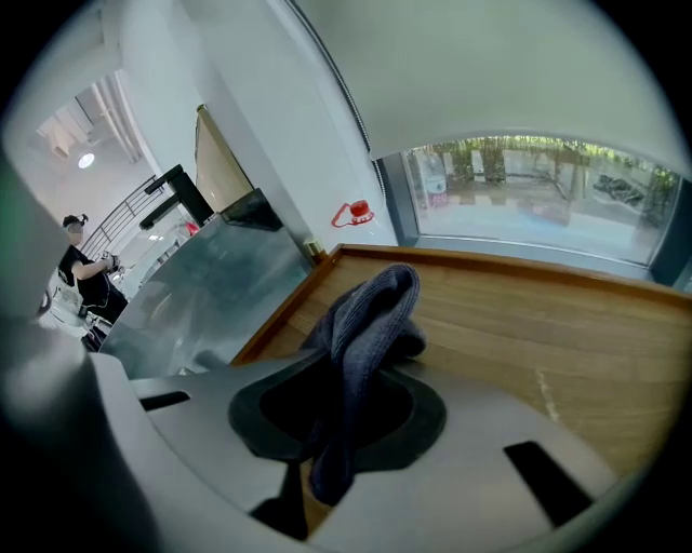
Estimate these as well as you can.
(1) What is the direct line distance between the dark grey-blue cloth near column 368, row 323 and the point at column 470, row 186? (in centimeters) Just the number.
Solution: 64.4
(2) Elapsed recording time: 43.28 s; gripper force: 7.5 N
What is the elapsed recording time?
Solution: The elapsed recording time is 43.28 s.
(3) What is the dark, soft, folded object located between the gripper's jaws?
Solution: It is a dark grey-blue cloth.
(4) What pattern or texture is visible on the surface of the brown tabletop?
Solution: Wood grain
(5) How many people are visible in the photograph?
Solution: One person is visible in the photograph.
